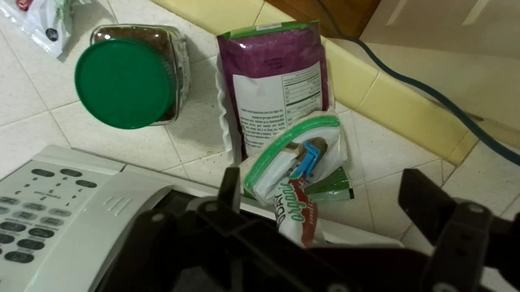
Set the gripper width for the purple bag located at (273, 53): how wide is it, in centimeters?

I'd put it at 10.3 centimeters.

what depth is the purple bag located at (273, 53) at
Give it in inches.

10.7 inches or so.

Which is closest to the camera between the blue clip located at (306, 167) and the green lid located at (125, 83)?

The nearer one is the green lid.

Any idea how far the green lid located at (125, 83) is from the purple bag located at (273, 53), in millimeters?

Straight line: 129 millimeters.

